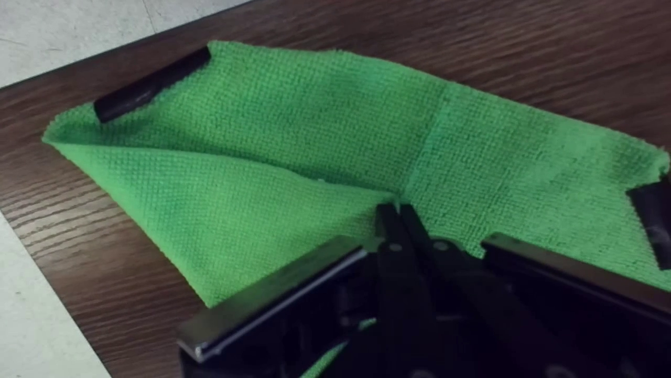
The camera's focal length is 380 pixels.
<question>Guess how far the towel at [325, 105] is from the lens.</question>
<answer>about 6.2 in</answer>
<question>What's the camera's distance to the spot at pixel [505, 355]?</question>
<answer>about 3.1 in</answer>
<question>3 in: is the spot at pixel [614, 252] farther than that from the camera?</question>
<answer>yes</answer>
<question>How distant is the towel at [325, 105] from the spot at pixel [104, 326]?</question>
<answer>about 6.4 in</answer>
